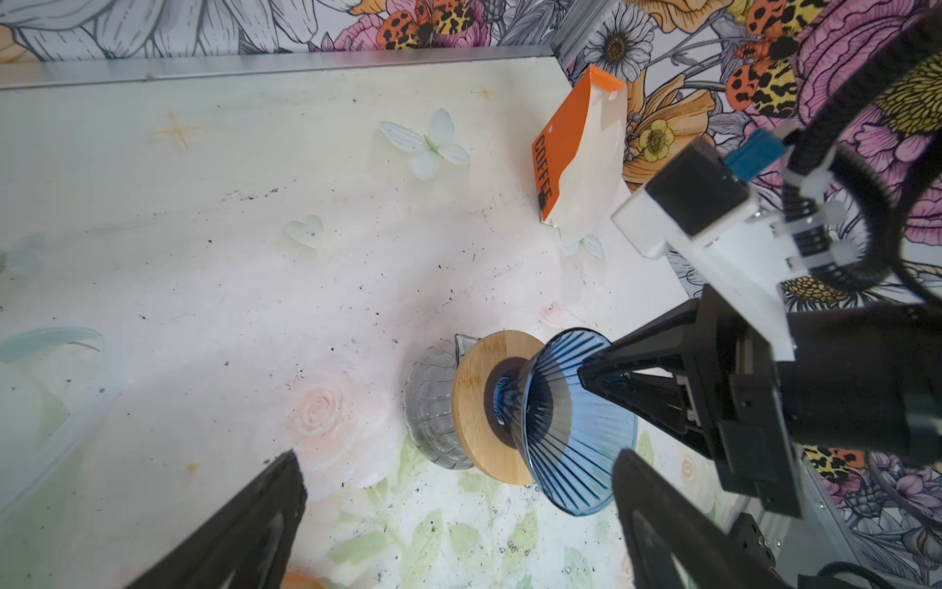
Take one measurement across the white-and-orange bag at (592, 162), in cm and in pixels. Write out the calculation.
Physical span ≈ 12.7 cm
Opposite edges: (543, 129), (621, 182)
Apparent span = √((621 - 543)² + (182 - 129)²) = 94 px
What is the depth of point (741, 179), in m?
0.136
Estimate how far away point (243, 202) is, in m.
0.308
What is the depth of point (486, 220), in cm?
42.2
